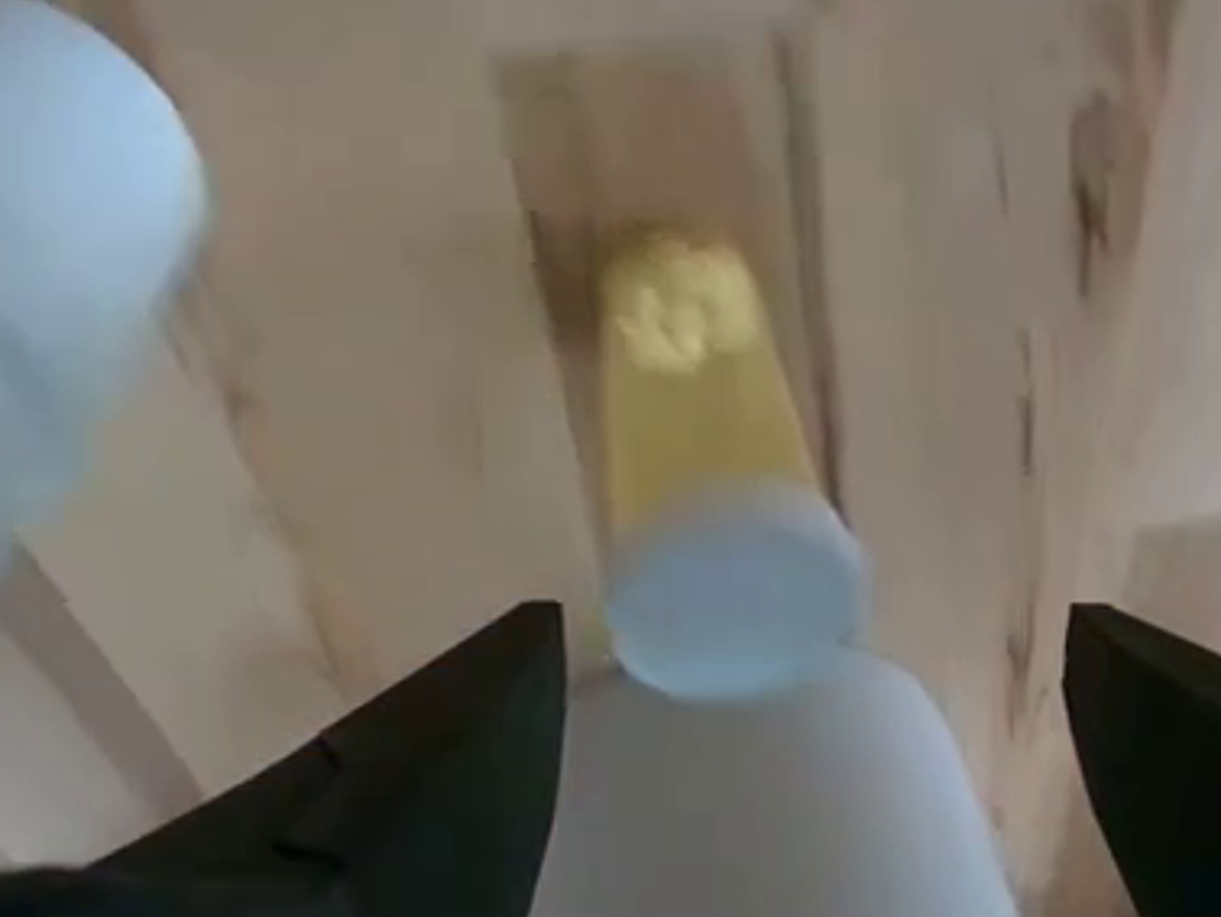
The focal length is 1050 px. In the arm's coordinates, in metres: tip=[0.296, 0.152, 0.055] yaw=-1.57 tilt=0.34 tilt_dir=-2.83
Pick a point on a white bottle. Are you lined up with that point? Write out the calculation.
White bottle: at (762, 847)
Where the gripper would land: (760, 346)
Gap right in the picture ≈ -0.003 m
Gap up in the picture ≈ -0.075 m
Picture right, in the arm's axes = (cos(yaw), sin(yaw)) = (cos(-1.57), sin(-1.57)) = (0.001, -1.000)
Picture up, in the arm's axes = (-sin(yaw), cos(yaw)) = (1.000, 0.001)
Move = gap right × picture right + gap up × picture up = -0.003 × (0.001, -1.000) + (-0.075) × (1.000, 0.001) = (-0.075, 0.003) m
Goal = tip + move = (0.296, 0.152) + (-0.075, 0.003) = (0.221, 0.155) m
Length of the move = √((-0.075)² + 0.003²) = 0.075 m
Lined up (within 0.02 m)? 0.075 ≥ 0.02, so no
